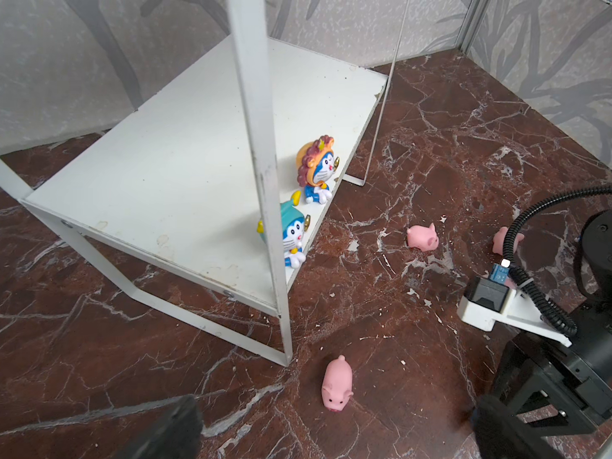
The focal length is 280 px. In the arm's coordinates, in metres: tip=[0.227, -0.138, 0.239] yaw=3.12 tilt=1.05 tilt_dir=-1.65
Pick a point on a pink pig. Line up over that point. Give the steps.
Pink pig: at (337, 382)
Spot straight below the gripper: (311, 439)
Offset right in the picture ≈ 0.024 m
Offset up in the picture ≈ 0.046 m
Picture right, in the arm's axes = (cos(yaw), sin(yaw)) = (cos(3.12), sin(3.12)) = (-1.000, 0.022)
Picture up, in the arm's axes = (-sin(yaw), cos(yaw)) = (-0.022, -1.000)
Move = offset right · picture right + offset up · picture up = 0.024 · (-1.000, 0.022) + 0.046 · (-0.022, -1.000) = (-0.025, -0.045) m
New position = tip + move = (0.227, -0.138) + (-0.025, -0.045) = (0.202, -0.183) m
Distance to move = √((-0.025)² + (-0.045)²) = 0.051 m
Lined up before the move (within 0.02 m)? 0.051 ≥ 0.02, so no
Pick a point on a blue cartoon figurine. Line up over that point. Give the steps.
Blue cartoon figurine: at (318, 165)
Spot straight below the gripper: (311, 439)
Offset right in the picture ≈ -0.008 m, after correcting for the viewing angle (in raw pixels, the point is right of the landing spot)
Offset up in the picture ≈ 0.146 m
Picture right, in the arm's axes = (cos(yaw), sin(yaw)) = (cos(3.12), sin(3.12)) = (-1.000, 0.022)
Picture up, in the arm's axes = (-sin(yaw), cos(yaw)) = (-0.022, -1.000)
Move = offset right · picture right + offset up · picture up = -0.008 · (-1.000, 0.022) + 0.146 · (-0.022, -1.000) = (0.005, -0.146) m
New position = tip + move = (0.227, -0.138) + (0.005, -0.146) = (0.232, -0.284) m
Distance to move = √(0.005² + (-0.146)²) = 0.146 m
Lined up before the move (within 0.02 m)? 0.146 ≥ 0.02, so no
